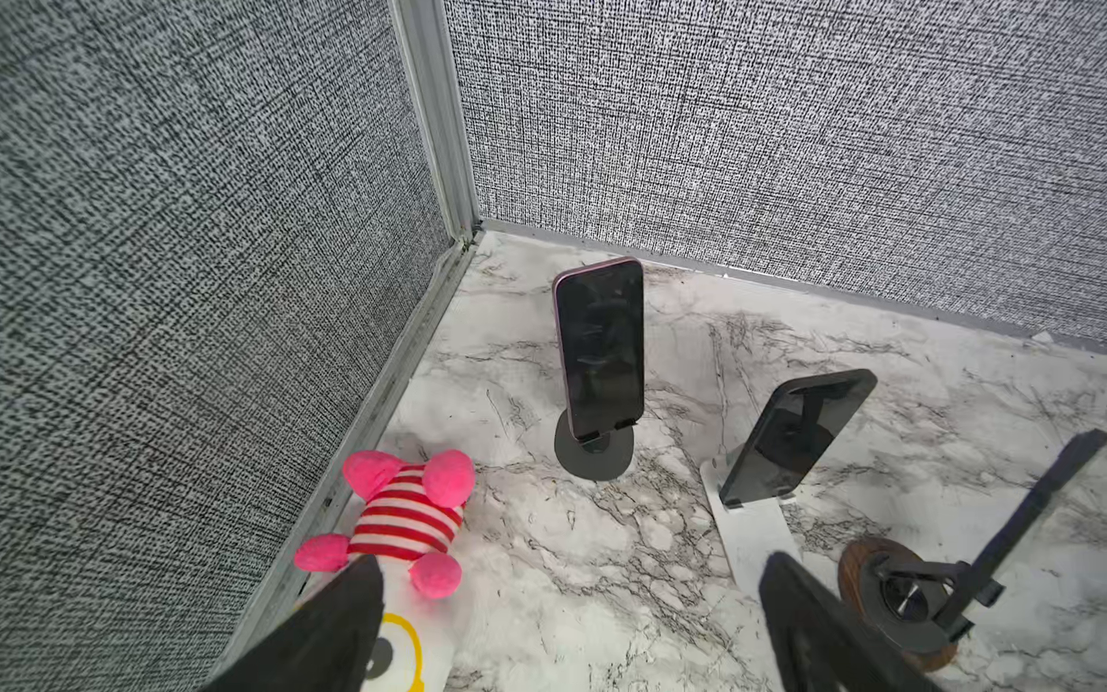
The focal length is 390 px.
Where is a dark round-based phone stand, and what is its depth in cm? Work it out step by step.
Position in the image: (597, 459)
Opposite edges: (555, 439), (631, 458)
Span in pixels = √((631 − 555)² + (458 − 439)²) = 78 px
Actual span ≈ 8.0 cm
Distance from the camera = focal length × actual span ÷ span in pixels = 390 × 8.0 ÷ 78 = 40.0 cm
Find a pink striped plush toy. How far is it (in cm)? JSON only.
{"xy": [409, 522], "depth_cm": 29.4}
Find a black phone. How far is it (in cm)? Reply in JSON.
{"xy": [597, 292], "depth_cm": 28.5}
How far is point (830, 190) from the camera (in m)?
0.47
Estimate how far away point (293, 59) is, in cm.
30.5
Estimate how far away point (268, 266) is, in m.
0.32
